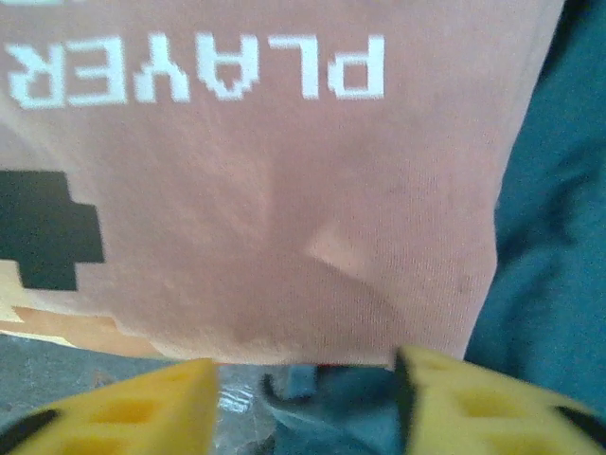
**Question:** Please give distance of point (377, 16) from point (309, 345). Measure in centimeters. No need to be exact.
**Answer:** They're about 8 cm apart.

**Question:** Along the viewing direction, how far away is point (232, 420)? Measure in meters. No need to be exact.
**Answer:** Looks like 0.21 m.

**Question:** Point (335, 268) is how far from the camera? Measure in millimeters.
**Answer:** Its depth is about 88 mm.

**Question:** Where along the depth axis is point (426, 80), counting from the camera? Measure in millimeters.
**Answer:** 79 mm or so.

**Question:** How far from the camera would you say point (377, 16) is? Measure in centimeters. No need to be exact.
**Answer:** Roughly 8 cm.

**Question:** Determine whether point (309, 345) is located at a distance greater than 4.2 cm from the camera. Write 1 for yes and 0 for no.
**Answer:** 1

